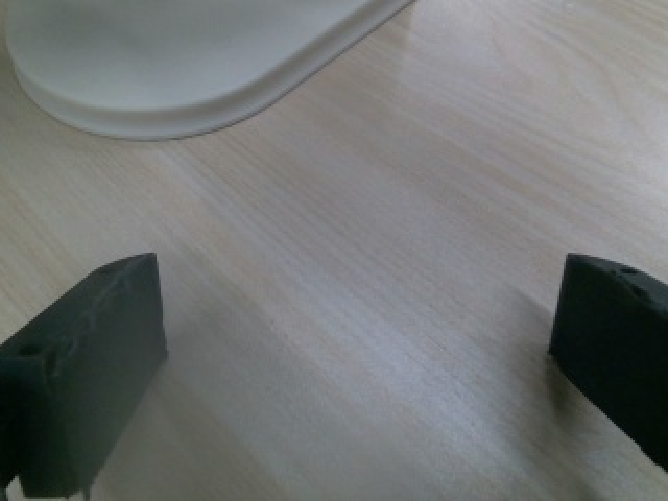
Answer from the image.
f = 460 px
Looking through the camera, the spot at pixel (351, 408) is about 10 cm away.
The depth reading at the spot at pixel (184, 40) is 14 cm.
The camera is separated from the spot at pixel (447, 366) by 10 cm.
